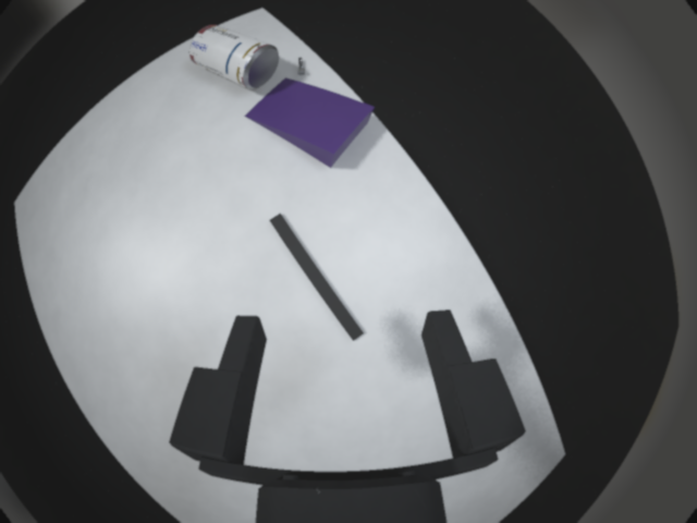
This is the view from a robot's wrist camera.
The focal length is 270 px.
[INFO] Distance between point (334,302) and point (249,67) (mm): 293 mm
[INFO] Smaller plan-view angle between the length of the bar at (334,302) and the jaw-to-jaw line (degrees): 56 deg
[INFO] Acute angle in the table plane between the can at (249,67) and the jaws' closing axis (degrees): 36 deg
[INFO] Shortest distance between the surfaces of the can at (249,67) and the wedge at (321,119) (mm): 13 mm
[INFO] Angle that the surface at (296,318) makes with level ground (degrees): 0 deg
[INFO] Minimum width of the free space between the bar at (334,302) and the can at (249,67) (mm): 175 mm
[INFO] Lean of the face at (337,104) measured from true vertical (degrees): 75 deg
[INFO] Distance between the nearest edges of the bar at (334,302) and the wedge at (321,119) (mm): 78 mm
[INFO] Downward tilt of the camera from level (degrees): 79 deg
